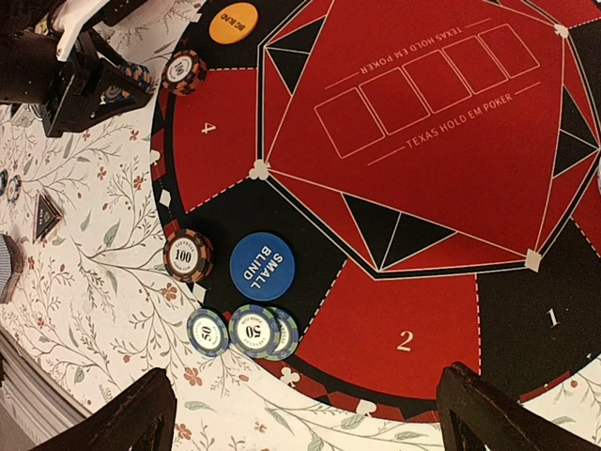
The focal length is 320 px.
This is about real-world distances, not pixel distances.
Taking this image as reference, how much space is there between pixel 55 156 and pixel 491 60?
464 mm

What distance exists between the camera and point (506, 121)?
189 millimetres

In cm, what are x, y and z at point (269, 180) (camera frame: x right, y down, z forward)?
(-2.3, -3.1, 22.9)

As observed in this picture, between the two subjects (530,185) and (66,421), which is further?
(66,421)

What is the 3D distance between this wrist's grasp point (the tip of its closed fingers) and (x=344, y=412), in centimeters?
14.1

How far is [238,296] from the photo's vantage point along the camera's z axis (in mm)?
228

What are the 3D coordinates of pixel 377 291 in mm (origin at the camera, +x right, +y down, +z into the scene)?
(50, 45, 204)

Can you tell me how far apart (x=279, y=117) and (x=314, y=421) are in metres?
0.229

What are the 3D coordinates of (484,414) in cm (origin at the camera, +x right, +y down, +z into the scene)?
(4.9, 5.1, 6.5)

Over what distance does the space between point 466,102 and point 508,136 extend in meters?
0.039

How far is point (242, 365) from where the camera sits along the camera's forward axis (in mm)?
225

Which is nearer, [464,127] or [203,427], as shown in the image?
[464,127]

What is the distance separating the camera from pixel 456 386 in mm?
83

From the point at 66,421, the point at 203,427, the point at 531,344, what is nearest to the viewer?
the point at 531,344

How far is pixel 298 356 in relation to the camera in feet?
0.699

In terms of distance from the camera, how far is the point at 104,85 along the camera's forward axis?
0.198m

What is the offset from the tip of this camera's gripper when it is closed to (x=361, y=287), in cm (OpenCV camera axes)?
(3.8, -1.0, 11.4)

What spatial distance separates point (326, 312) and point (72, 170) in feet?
1.021

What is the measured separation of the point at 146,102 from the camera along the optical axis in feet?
0.875

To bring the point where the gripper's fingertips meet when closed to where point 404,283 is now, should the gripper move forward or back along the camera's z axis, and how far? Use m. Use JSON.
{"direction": "forward", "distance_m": 0.107}

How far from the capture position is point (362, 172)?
0.213m

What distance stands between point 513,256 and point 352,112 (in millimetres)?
151

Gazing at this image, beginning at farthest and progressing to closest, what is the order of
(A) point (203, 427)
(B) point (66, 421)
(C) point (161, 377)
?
(B) point (66, 421)
(A) point (203, 427)
(C) point (161, 377)

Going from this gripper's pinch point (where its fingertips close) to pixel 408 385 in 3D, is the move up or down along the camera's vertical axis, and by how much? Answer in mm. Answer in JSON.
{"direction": "down", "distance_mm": 59}

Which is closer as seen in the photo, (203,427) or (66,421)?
(203,427)

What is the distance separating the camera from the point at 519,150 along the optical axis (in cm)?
18.6

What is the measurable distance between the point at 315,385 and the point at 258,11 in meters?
0.315
